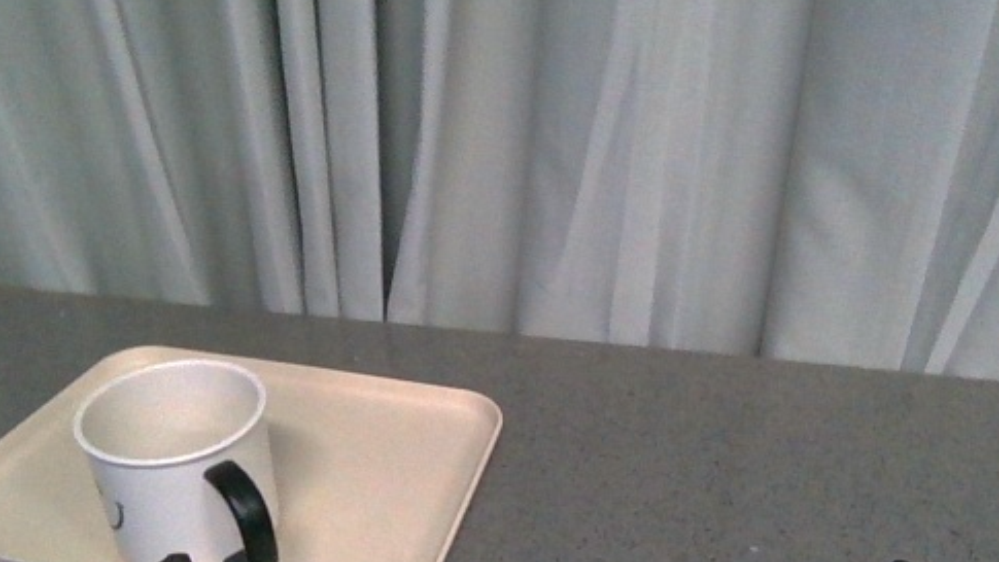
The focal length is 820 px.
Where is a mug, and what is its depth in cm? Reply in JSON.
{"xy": [169, 431], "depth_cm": 46.5}
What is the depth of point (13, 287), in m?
0.755
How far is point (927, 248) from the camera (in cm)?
51.8
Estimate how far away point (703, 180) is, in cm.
55.8
